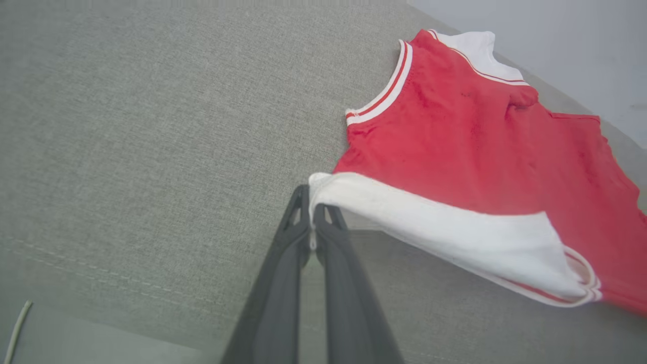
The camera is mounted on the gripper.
The spot at pixel (370, 123) is less than 500 mm from camera, true? Write 1 for yes and 0 for no.

1

Which is closer to the camera if you compare the spot at pixel (347, 62) and the spot at pixel (134, 125)?

the spot at pixel (134, 125)

Which is closer: the spot at pixel (51, 156), the spot at pixel (597, 183)?

the spot at pixel (51, 156)

Depth estimate for the spot at pixel (100, 320), please. No need to be exact.

131 mm

How far off is the spot at pixel (63, 64) from whoever took this picture? No need to be exact.

178 mm

